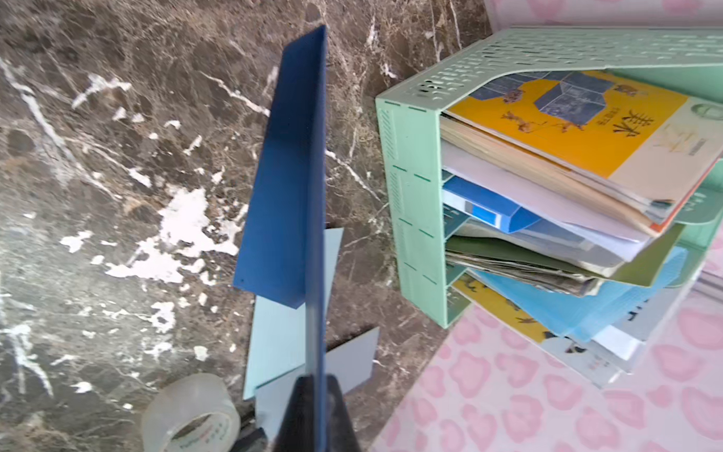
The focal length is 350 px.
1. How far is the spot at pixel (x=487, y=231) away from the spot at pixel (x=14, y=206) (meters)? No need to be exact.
0.47
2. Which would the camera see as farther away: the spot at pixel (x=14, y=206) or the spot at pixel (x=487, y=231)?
spot at pixel (x=487, y=231)
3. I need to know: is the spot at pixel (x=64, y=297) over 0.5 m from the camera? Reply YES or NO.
NO.
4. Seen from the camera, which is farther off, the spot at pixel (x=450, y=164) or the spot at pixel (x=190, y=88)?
spot at pixel (x=450, y=164)
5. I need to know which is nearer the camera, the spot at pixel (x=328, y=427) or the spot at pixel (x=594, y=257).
spot at pixel (x=328, y=427)
